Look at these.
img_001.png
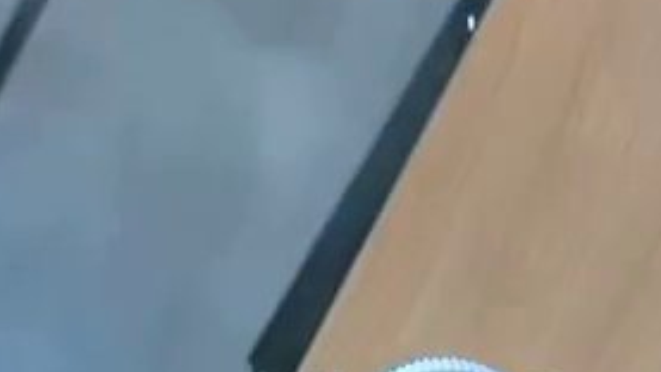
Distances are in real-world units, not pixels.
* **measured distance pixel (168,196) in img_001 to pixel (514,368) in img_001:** 1.3 meters.
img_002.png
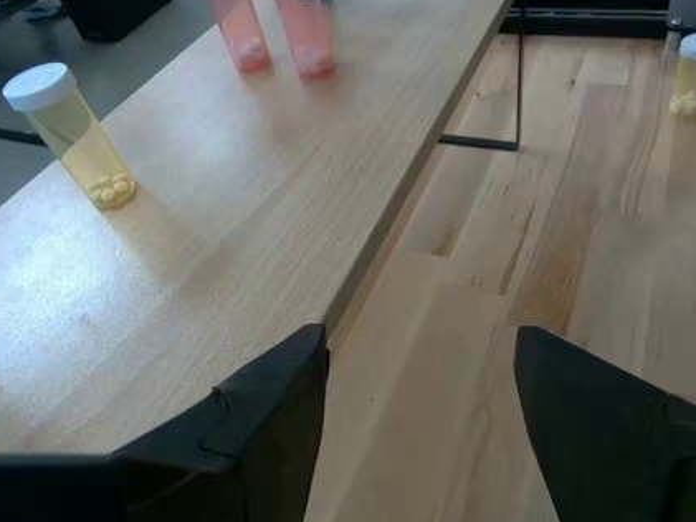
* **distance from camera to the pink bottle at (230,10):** 0.3 meters.
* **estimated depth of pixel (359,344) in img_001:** 0.2 meters.
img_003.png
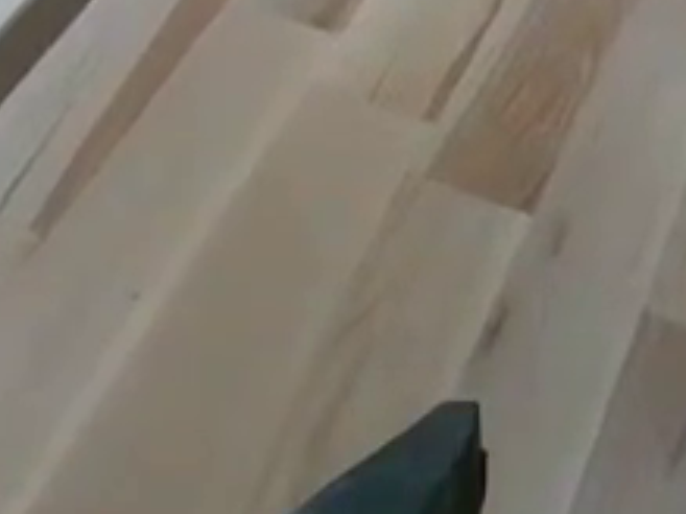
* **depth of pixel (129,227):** 0.3 meters.
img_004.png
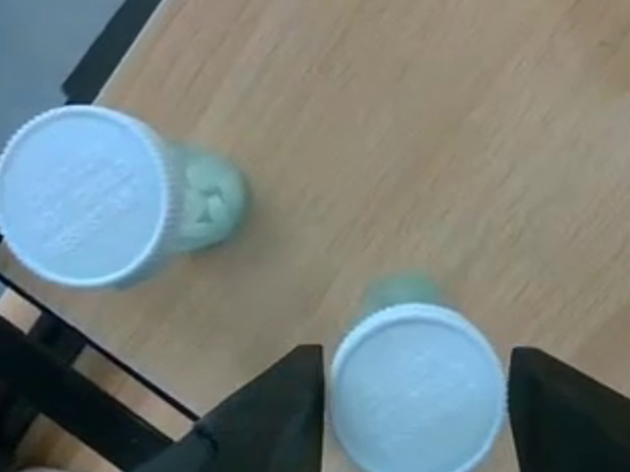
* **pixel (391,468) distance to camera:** 0.1 meters.
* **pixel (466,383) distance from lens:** 0.1 meters.
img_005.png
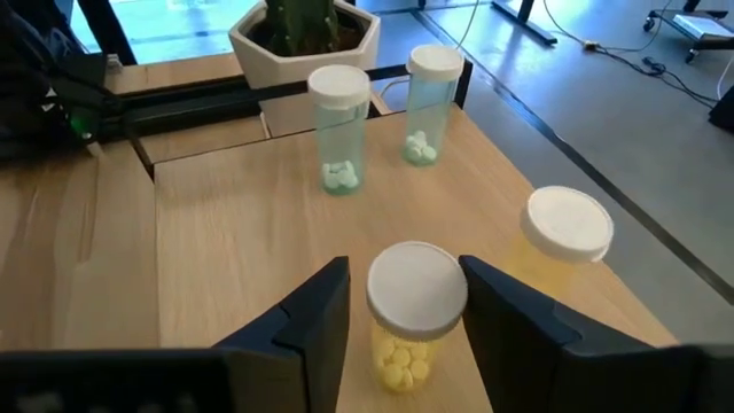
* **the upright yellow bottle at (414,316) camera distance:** 0.1 meters.
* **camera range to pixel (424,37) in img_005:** 2.5 meters.
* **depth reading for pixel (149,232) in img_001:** 1.4 meters.
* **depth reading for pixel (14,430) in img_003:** 0.3 meters.
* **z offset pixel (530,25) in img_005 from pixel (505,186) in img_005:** 2.5 meters.
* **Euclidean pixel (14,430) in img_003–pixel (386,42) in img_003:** 0.2 meters.
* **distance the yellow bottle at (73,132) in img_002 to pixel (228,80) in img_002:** 0.1 meters.
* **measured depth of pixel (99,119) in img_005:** 0.4 meters.
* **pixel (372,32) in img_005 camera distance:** 0.4 meters.
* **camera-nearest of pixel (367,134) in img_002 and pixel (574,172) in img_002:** Pixel (367,134) in img_002.
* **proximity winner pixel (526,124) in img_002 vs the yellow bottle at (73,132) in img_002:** The yellow bottle at (73,132) in img_002.
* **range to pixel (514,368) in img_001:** 0.2 meters.
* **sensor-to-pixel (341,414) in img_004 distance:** 0.1 meters.
